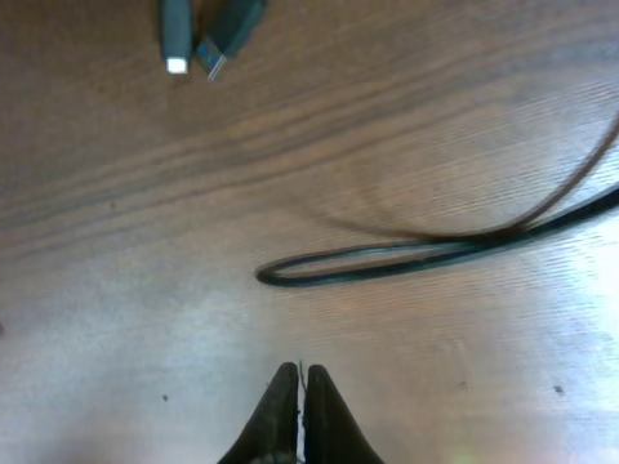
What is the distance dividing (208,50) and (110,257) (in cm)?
13.7

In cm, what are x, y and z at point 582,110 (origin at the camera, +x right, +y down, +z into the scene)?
(10.1, -4.5, 15.5)

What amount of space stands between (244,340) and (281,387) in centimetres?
18.6

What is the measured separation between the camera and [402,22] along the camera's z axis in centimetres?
15.1

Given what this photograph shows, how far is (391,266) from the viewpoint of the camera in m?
0.21

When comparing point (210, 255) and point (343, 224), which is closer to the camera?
point (343, 224)

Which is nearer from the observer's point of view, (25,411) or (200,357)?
(200,357)

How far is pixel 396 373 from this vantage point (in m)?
0.25

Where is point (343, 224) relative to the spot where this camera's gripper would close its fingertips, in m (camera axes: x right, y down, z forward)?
(0.017, -0.038, 0.106)

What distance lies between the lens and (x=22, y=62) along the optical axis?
18.8cm

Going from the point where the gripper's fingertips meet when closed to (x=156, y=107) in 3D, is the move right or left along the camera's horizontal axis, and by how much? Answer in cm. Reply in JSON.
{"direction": "left", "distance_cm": 6.8}

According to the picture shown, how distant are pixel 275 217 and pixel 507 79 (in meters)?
0.12

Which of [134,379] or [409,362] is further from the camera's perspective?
[134,379]

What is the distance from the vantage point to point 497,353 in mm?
225

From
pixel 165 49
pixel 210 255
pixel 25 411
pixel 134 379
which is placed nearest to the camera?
pixel 165 49

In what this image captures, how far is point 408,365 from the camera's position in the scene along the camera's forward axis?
0.796 ft

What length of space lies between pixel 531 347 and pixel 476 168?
0.11 meters

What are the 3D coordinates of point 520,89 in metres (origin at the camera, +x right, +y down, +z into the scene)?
(0.079, -0.053, 0.155)

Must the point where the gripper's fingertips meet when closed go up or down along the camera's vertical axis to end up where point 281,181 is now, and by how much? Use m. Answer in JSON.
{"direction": "up", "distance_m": 0.058}

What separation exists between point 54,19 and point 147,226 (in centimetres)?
10.2

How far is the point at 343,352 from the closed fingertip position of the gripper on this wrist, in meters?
0.16

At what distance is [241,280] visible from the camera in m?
0.23

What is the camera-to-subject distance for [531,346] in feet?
0.71

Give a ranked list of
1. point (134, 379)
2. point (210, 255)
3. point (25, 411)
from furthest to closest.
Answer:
point (25, 411) > point (134, 379) > point (210, 255)

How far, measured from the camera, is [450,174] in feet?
0.58

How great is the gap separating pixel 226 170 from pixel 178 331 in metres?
0.12

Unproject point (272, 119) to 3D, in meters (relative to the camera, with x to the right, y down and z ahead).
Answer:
(-0.016, -0.048, 0.180)
